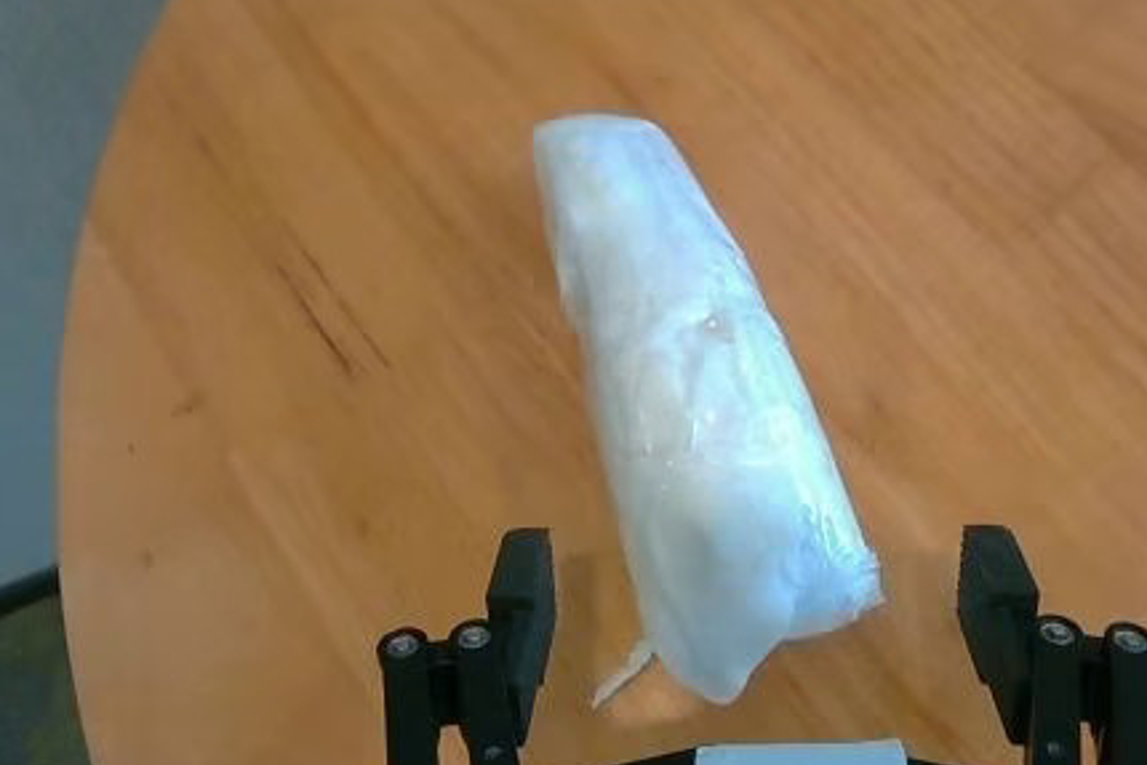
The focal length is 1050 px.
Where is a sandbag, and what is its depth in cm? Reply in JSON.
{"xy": [694, 382], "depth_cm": 20.8}
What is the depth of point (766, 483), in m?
0.20
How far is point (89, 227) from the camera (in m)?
0.28
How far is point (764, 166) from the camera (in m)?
0.28
